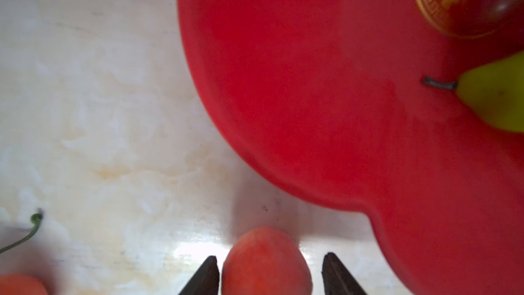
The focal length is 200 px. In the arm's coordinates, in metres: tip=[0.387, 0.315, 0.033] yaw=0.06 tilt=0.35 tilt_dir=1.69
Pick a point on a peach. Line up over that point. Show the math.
Peach: pixel (264, 284)
Spot straight below the gripper: (268, 265)
Offset right in the image ≈ -0.001 m
Offset up in the image ≈ 0.002 m
Image right, in the arm's axes = (cos(yaw), sin(yaw)) = (cos(0.06), sin(0.06)) = (0.998, 0.060)
Image up, in the arm's axes = (-sin(yaw), cos(yaw)) = (-0.060, 0.998)
Move = offset right × image right + offset up × image up = -0.001 × (0.998, 0.060) + 0.002 × (-0.060, 0.998) = (-0.001, 0.002) m
Target = tip + move = (0.387, 0.315) + (-0.001, 0.002) = (0.386, 0.317) m
Distance to move = √((-0.001)² + 0.002²) = 0.002 m
Lined up already (within 0.02 m)? 0.002 < 0.02, so yes
